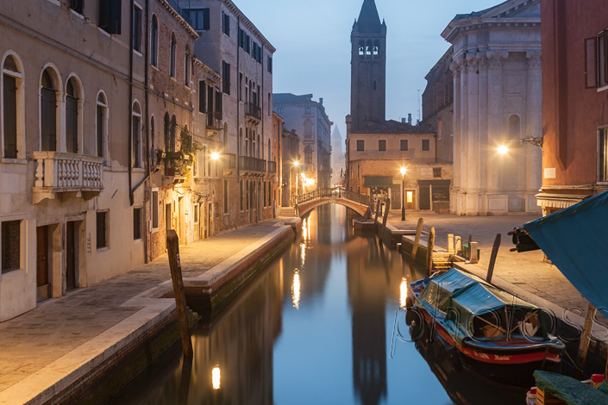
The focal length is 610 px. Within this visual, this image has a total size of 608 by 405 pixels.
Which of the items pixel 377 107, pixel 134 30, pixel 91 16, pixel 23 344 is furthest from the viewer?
pixel 377 107

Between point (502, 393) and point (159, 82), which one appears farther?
point (159, 82)

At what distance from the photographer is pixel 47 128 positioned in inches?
457

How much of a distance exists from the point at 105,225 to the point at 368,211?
25979mm

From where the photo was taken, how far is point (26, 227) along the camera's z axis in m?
10.6

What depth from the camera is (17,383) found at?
6702 millimetres

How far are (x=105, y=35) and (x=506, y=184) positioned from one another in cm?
2794

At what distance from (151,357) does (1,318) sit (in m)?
2.45

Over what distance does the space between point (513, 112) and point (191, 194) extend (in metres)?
22.7

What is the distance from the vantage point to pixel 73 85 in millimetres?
12700

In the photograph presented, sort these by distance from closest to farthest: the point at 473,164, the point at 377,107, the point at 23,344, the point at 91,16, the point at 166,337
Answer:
the point at 23,344 < the point at 166,337 < the point at 91,16 < the point at 473,164 < the point at 377,107

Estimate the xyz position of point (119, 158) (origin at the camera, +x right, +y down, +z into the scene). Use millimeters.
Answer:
(-4603, -1109, 15186)

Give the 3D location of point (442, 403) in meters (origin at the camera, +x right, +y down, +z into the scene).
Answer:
(2.23, 3.23, 9.69)

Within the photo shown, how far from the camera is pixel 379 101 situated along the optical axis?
2544 inches

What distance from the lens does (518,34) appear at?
118ft

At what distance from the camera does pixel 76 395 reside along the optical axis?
291 inches

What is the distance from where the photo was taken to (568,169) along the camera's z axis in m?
17.1

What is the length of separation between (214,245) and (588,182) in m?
12.5

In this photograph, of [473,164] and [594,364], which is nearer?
[594,364]

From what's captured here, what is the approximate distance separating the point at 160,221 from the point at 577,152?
40.1ft

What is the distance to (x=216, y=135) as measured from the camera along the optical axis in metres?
26.6

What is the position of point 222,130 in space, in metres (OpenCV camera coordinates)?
(-3.70, -3.29, 27.72)

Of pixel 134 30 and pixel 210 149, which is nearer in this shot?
pixel 134 30
